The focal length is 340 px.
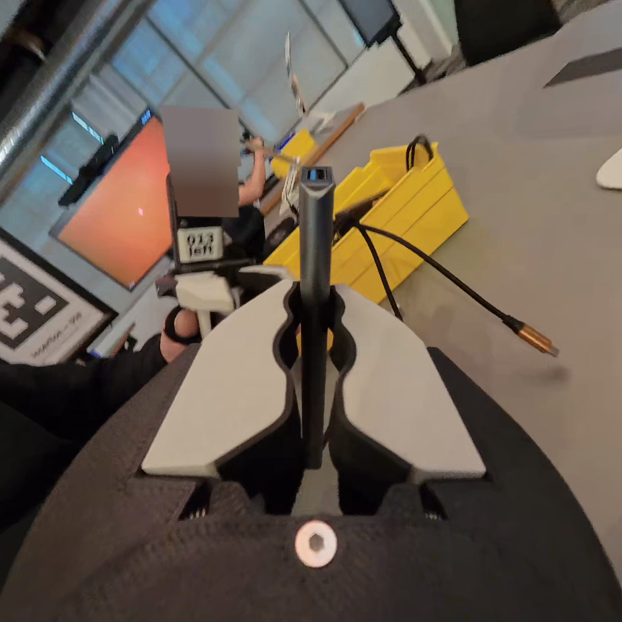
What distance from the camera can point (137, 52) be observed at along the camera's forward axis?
13.724 feet

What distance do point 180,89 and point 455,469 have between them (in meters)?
5.49

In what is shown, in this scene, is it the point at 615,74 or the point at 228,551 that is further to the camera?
the point at 615,74

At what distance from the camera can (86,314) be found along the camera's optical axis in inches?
30.61

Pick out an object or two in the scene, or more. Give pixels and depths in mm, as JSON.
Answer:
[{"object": "yellow bin", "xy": [404, 211], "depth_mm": 388}, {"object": "slim grey USB hub", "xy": [315, 242], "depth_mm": 103}, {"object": "orange plug", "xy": [536, 342], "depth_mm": 227}]

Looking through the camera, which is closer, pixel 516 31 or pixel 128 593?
pixel 128 593

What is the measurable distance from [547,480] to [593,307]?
23.6 centimetres

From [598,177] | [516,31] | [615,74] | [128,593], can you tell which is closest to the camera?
[128,593]

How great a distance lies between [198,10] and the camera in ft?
13.51

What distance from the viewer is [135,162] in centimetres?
339.6

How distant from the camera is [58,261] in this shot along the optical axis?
4814mm

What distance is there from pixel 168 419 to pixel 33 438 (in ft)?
1.20

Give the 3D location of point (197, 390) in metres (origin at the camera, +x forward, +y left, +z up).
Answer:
(0.079, 0.027, -0.019)

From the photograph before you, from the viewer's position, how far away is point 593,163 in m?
0.33

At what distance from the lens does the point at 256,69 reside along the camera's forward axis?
4.45m

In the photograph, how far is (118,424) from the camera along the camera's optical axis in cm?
7.1

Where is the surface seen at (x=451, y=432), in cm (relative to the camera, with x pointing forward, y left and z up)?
(7.0, -2.9, -2.6)

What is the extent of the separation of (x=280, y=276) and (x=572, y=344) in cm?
20.5
